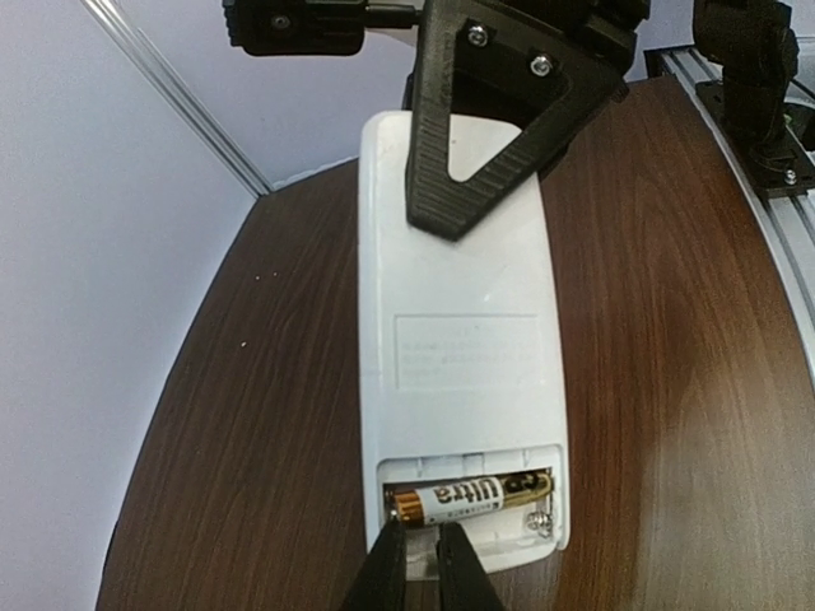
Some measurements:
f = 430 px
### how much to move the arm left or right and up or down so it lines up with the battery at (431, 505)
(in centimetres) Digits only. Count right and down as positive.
+0.2, -0.9

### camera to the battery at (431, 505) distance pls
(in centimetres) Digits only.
9.3

